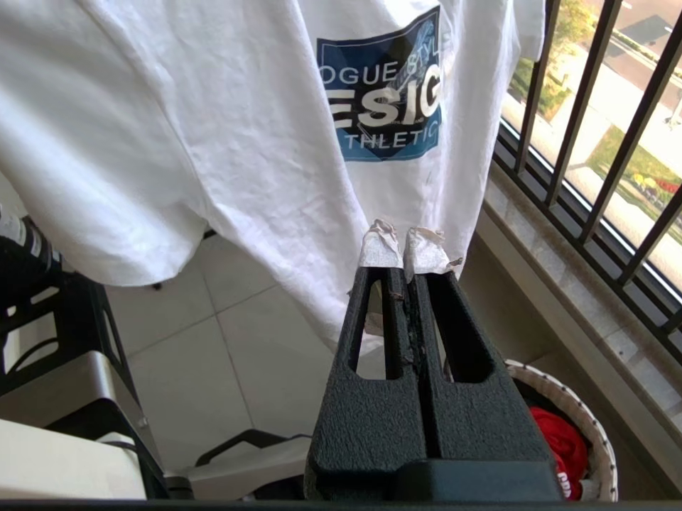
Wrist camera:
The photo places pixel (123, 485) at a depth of 374 millimetres.
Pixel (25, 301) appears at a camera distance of 503 millimetres.
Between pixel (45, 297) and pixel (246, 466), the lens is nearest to pixel (45, 297).
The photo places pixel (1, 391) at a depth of 442 millimetres.
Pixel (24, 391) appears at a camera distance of 433 millimetres.
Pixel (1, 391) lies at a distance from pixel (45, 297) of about 105 millimetres.
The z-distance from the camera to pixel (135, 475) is 396 millimetres.
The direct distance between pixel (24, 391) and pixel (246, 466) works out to 498 millimetres.
